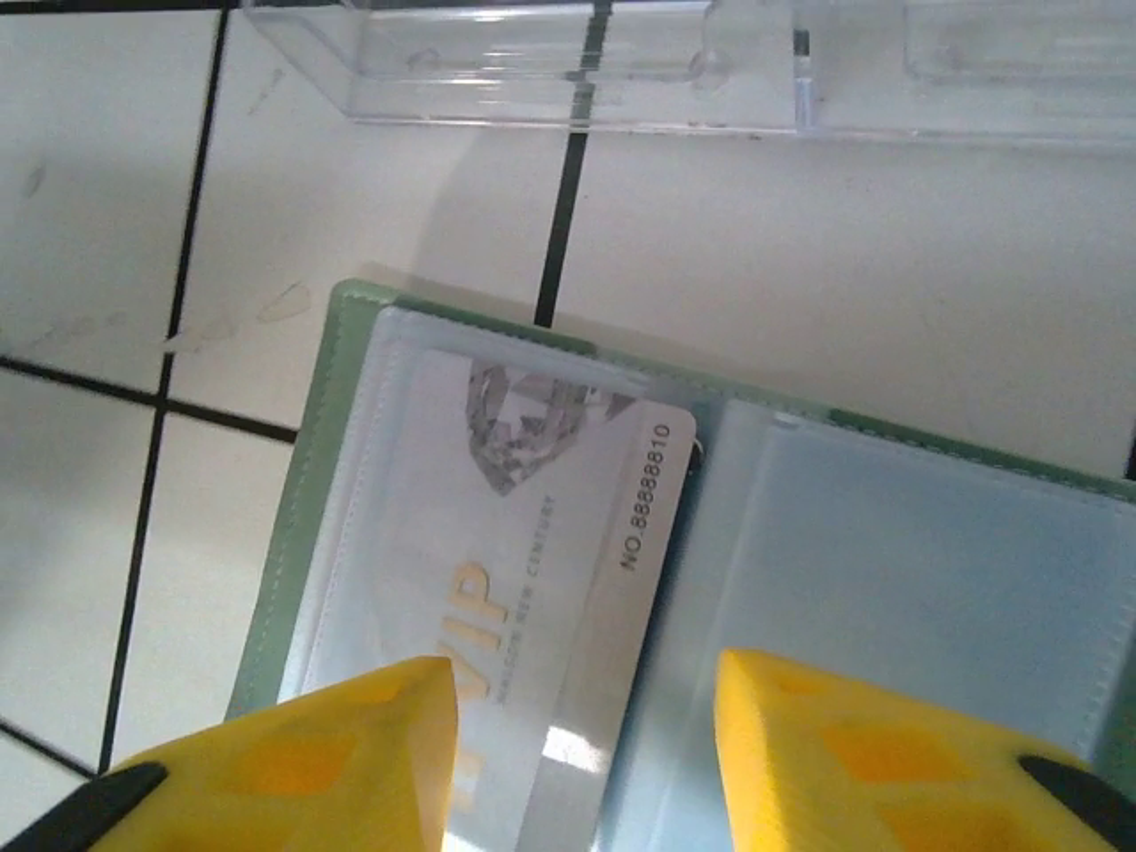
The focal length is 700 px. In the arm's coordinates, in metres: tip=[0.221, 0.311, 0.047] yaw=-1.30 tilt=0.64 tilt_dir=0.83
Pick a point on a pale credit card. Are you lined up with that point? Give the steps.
Pale credit card: pixel (535, 552)
Going straight down, the gripper lands at: (646, 643)
Gap right in the picture ≈ -0.021 m
Gap up in the picture ≈ 0.015 m
Picture right, in the arm's axes = (cos(yaw), sin(yaw)) = (cos(-1.30), sin(-1.30)) = (0.267, -0.964)
Picture up, in the arm's axes = (-sin(yaw), cos(yaw)) = (0.964, 0.267)
Move = gap right · picture right + gap up · picture up = -0.021 · (0.267, -0.964) + 0.015 · (0.964, 0.267) = (0.009, 0.024) m
Target = tip + move = (0.221, 0.311) + (0.009, 0.024) = (0.230, 0.335) m
Length of the move = √(0.009² + 0.024²) = 0.026 m
Lined up (within 0.02 m)? 0.026 ≥ 0.02, so no
